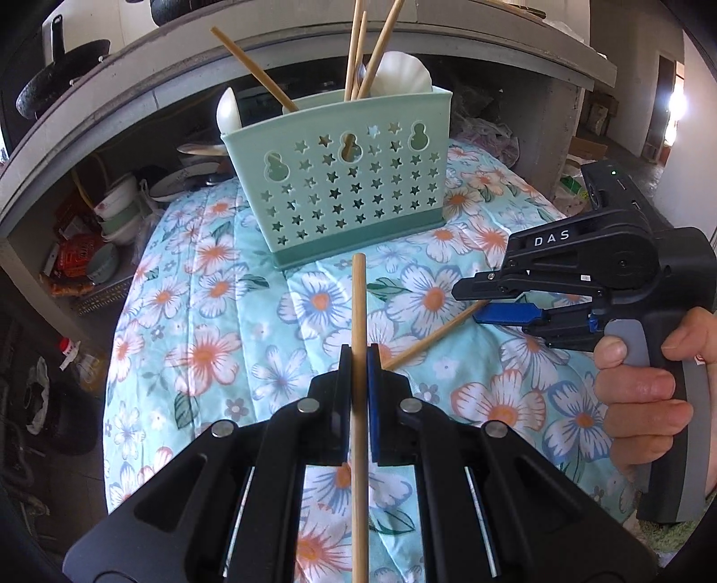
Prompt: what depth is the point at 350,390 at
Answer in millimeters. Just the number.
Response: 88

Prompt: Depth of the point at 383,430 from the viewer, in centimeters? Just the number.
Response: 7.1

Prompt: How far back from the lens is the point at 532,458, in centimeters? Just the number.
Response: 5.0

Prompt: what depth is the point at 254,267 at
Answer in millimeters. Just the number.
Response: 258

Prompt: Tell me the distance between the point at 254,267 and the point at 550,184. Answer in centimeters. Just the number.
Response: 76.6

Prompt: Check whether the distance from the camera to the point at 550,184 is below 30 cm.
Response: no

